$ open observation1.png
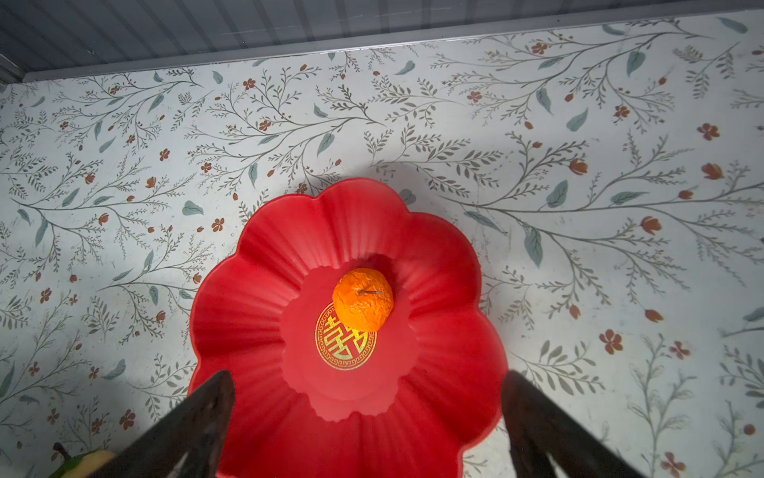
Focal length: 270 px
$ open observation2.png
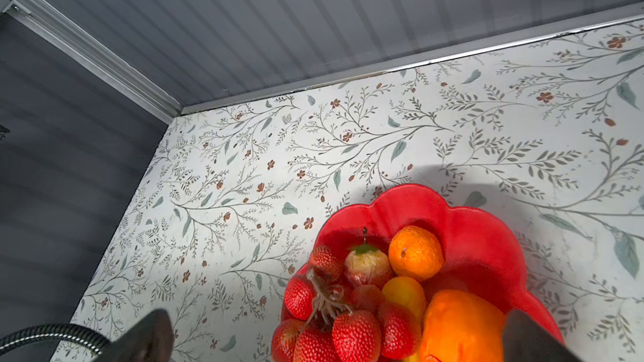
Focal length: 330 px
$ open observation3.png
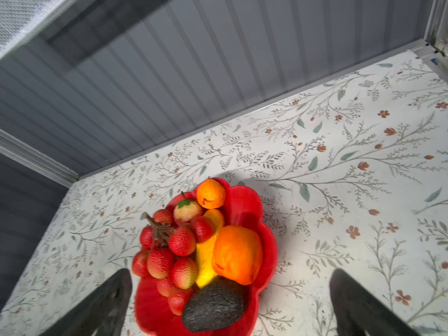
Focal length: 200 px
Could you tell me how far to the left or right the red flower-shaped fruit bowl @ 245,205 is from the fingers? right by 3 centimetres
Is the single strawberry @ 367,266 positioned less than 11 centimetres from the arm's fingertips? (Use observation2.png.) no
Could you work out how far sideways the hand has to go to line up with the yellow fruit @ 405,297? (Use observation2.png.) right by 6 centimetres
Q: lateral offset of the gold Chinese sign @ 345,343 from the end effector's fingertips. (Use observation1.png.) left by 2 centimetres
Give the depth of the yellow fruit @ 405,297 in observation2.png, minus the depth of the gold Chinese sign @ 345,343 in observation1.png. 4 centimetres
